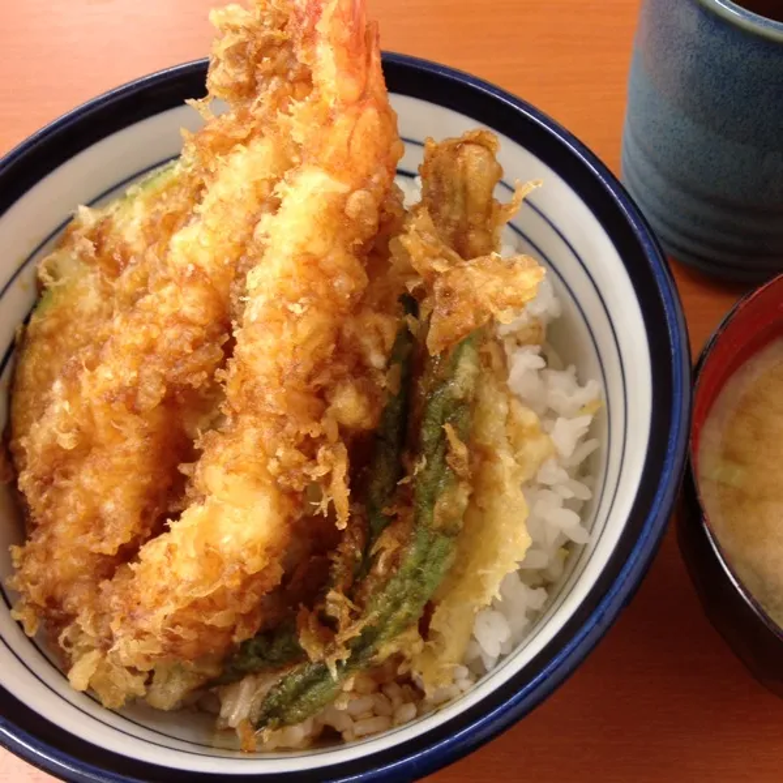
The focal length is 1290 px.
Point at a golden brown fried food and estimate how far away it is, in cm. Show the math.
Position in the image: (499, 416)
Opposite edges: (448, 679), (467, 135)
Size in the image = √((467 − 448)² + (679 − 135)²) = 544 px
True size ≈ 11.8 cm
Distance = focal length × true size / size in the image = 1290 × 11.8 / 544 = 28.0 cm
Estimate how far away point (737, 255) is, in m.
0.343
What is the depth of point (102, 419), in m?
0.277
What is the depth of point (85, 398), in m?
0.279
